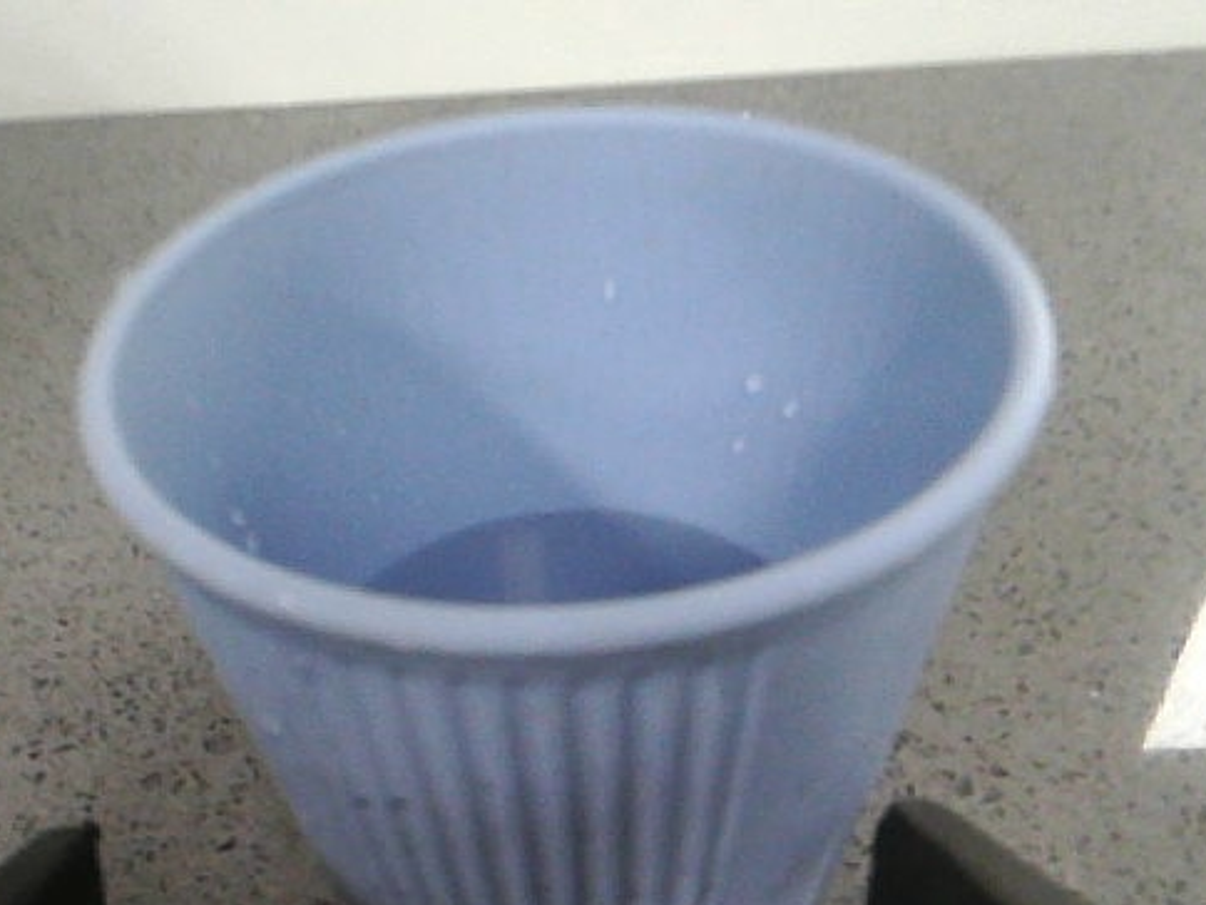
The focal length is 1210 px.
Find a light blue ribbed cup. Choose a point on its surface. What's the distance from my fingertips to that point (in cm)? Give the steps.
Where the fingertips would meet: pixel (501, 901), depth: about 11.7 cm
Light blue ribbed cup: pixel (752, 334), depth: about 13.7 cm
Ahead = object depth - fingertip depth = 13.7 - 11.7 = 2.0 cm
Right of the fingertips: about 2.8 cm
Down from the fingertips: about -5.8 cm
Distance = sqrt(ahead^2 + right^2 + down^2) = sqrt(2.0^2 + 2.8^2 + (-5.8)^2) = 6.7 cm
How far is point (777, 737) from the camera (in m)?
0.091
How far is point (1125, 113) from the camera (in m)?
0.354
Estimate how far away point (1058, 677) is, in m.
0.206
